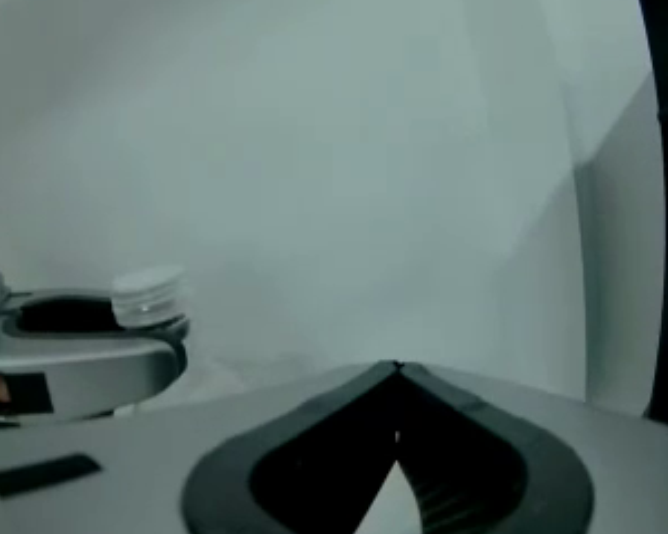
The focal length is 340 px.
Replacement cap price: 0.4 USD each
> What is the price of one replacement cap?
One replacement cap costs 0.4 USD.
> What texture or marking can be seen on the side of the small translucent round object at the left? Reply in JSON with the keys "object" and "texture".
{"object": "small translucent round object", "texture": "horizontal ridges"}
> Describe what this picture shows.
A gripper with dark-edged jaws is in the foreground, with a small translucent ridged object by another grey and black device on the left, against a plain pale background.
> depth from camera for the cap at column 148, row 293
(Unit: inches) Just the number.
6.1
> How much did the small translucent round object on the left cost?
The photo can't show what it cost, so I can't tell.
